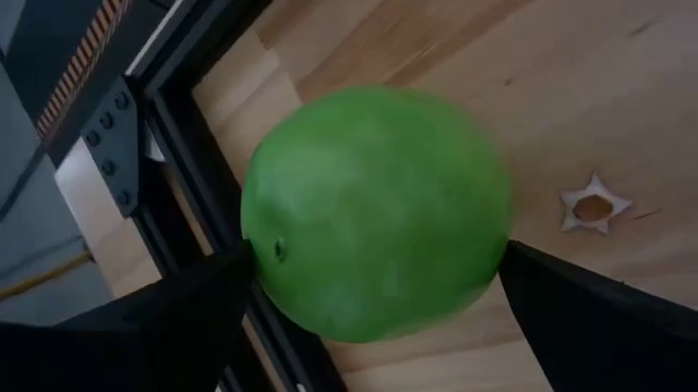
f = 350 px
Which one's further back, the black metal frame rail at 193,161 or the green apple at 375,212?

black metal frame rail

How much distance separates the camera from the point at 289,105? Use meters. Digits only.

0.172

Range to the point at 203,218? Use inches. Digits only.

7.6

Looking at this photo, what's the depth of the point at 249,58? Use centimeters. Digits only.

17.8

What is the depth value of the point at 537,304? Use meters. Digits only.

0.089

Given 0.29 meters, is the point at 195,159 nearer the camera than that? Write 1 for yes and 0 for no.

1

